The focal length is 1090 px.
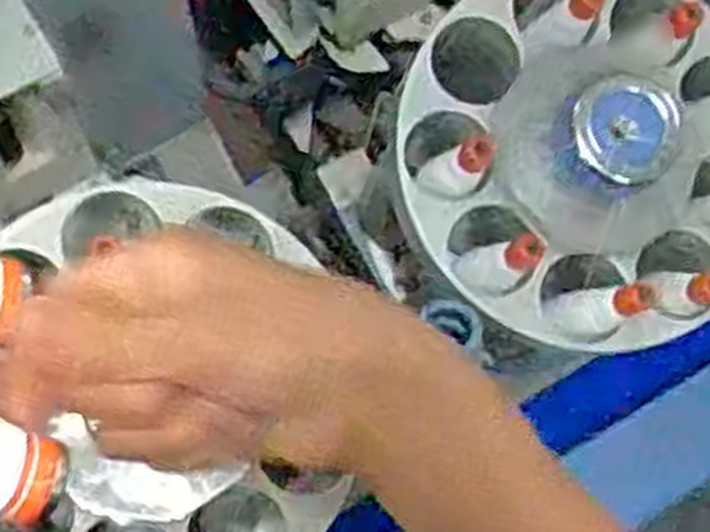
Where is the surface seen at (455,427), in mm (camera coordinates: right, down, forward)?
(31, 50, 339)

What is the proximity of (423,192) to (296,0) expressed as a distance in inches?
10.40

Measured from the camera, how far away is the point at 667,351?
1.162m

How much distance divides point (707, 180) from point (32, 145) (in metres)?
0.483

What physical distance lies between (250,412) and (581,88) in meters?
0.381

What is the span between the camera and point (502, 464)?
1.110 feet

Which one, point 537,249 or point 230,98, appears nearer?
point 537,249

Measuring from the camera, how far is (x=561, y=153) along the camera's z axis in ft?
2.145

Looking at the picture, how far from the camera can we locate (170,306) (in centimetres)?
32.7

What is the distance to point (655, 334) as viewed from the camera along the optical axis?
681 millimetres

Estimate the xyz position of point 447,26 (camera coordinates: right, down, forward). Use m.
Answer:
(0.055, -0.144, 0.660)

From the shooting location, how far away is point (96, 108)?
81.0 cm

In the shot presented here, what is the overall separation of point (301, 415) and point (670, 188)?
1.248ft

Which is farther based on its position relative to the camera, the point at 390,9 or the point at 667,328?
the point at 390,9

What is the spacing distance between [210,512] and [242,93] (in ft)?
1.194

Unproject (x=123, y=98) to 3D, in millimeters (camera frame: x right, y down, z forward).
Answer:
(-173, -125, 811)

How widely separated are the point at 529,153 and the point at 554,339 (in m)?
0.114

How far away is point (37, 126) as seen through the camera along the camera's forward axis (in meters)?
0.811

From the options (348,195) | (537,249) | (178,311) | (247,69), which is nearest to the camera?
(178,311)

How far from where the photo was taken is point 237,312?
328mm

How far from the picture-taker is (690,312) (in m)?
0.654

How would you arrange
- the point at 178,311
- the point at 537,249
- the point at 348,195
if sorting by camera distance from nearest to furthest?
the point at 178,311 < the point at 537,249 < the point at 348,195

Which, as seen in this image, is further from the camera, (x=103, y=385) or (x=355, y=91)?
(x=355, y=91)
